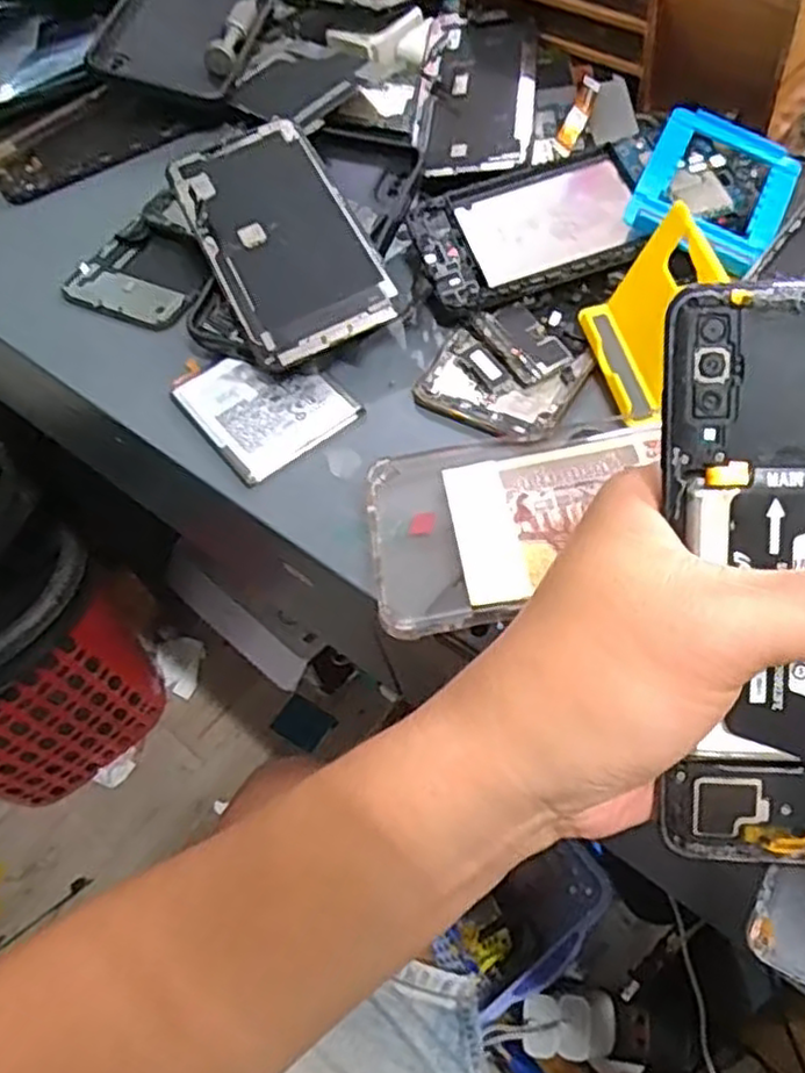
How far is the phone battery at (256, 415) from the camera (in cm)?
37.1
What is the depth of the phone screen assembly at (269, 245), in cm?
39.6
